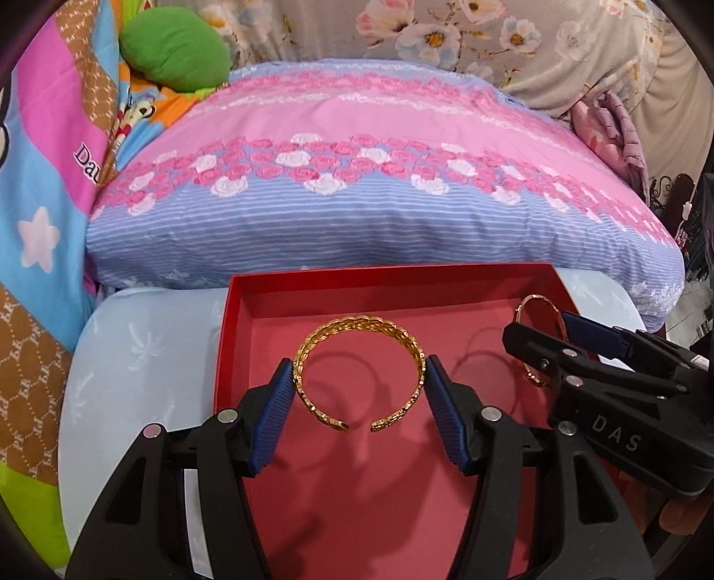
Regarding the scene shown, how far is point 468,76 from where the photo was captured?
2.112ft

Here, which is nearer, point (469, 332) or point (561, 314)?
point (561, 314)

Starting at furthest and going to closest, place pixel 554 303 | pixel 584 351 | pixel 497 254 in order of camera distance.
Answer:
pixel 497 254
pixel 554 303
pixel 584 351

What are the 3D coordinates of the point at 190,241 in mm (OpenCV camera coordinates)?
(-151, -44, 213)

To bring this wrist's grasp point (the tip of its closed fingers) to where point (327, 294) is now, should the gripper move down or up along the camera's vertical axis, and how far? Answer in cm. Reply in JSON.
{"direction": "up", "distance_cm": 3.2}

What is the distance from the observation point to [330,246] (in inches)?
9.36

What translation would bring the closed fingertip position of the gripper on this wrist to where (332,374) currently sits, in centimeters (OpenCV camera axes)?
(-1.6, 2.1, 4.2)

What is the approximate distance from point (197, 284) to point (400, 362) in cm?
20.4

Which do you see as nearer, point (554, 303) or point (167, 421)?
point (167, 421)

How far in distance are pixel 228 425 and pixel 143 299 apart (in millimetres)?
204

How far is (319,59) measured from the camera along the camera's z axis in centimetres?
65.4

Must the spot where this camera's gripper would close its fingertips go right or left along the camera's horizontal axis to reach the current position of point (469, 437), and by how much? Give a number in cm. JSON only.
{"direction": "right", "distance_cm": 3.4}

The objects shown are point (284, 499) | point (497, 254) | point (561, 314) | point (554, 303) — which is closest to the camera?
point (284, 499)

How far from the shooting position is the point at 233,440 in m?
0.07

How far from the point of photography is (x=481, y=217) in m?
0.24

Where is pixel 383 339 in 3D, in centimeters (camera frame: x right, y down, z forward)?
(1.9, 3.5, 19.0)

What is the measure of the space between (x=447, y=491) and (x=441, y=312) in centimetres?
13.3

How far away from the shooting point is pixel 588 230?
0.26m

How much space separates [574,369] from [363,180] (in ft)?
0.76

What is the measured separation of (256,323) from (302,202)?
0.11 m

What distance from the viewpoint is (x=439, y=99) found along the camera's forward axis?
0.51 metres

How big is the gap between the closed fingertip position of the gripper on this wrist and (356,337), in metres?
0.06

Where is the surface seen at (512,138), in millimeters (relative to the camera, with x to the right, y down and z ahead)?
(305, -295, 415)

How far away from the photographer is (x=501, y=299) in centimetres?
21.6

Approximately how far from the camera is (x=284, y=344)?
182mm

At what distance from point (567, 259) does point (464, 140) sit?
229mm
